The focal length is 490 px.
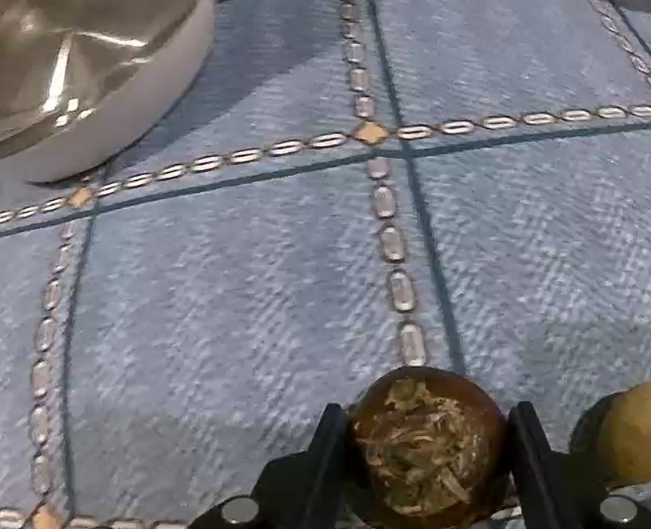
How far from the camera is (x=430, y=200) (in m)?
0.157

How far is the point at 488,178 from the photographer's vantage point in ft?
0.517

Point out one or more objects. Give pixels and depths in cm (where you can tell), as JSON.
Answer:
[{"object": "yellow-green fruit", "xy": [646, 431], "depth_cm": 9.7}, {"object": "glass bowl", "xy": [90, 51]}, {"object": "dried calyx", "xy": [428, 461], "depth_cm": 10.1}]

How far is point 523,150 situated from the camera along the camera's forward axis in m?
0.161

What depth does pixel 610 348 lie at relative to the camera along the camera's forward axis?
0.406ft

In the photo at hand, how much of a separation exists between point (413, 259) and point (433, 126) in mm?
56

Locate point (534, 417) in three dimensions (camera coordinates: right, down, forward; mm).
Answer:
(47, 35, 102)

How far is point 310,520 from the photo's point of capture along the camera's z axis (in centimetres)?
7.8

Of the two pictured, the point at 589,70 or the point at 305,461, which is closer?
the point at 305,461

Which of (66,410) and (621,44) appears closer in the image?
(66,410)

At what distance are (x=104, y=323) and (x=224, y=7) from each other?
0.174 meters

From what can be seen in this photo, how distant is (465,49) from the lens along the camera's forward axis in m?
0.191

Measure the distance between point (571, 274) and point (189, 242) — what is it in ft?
0.416

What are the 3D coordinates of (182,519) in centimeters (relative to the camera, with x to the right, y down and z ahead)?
(-4.4, 7.1, 12.4)

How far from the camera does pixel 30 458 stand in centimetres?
13.6

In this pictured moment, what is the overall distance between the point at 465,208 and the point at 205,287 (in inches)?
3.47

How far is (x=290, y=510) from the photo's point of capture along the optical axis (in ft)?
0.262

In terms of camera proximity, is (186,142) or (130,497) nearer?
(130,497)
